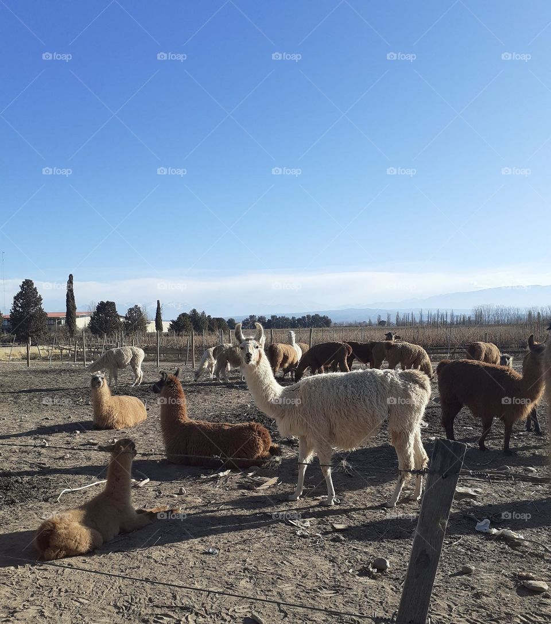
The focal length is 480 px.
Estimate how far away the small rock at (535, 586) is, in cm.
354.1
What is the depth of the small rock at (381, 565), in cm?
387.9
